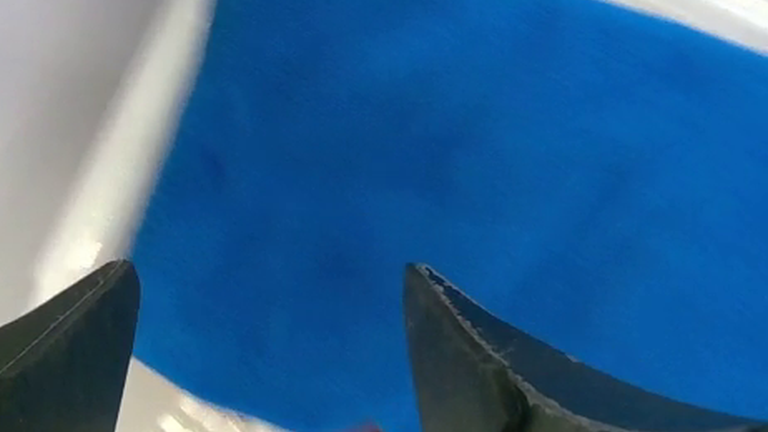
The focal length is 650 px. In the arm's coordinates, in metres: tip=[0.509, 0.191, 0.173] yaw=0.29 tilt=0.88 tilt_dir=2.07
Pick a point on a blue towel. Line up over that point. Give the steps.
Blue towel: at (609, 170)
Where the gripper would land: (331, 241)
Offset right in the image ≈ 0.090 m
Offset up in the image ≈ 0.025 m
Image right, in the arm's axes = (cos(yaw), sin(yaw)) = (cos(0.29), sin(0.29)) = (0.958, 0.286)
Image up, in the arm's axes = (-sin(yaw), cos(yaw)) = (-0.286, 0.958)
Move = offset right × image right + offset up × image up = 0.090 × (0.958, 0.286) + 0.025 × (-0.286, 0.958) = (0.079, 0.050) m
Target = tip + move = (0.509, 0.191) + (0.079, 0.050) = (0.588, 0.241) m
Distance to move = √(0.079² + 0.050²) = 0.093 m
Already lined up (within 0.02 m)? 0.093 ≥ 0.02, so no
